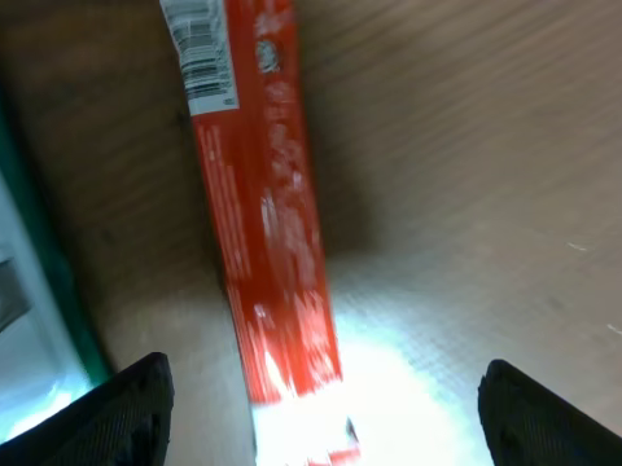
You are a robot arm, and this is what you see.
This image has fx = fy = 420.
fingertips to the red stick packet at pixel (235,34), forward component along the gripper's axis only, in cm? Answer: Still 4.6 cm.
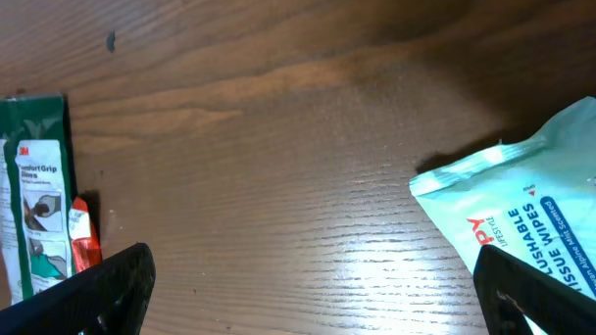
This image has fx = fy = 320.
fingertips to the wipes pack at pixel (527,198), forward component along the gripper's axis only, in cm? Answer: Still 4.4 cm.
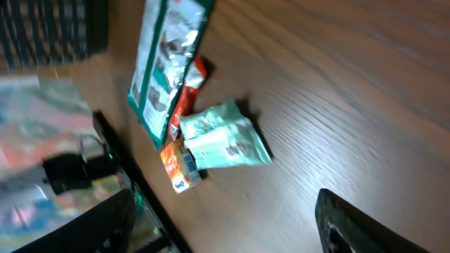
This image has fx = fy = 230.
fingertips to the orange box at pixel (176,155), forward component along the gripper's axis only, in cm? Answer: Still 21.9 cm.
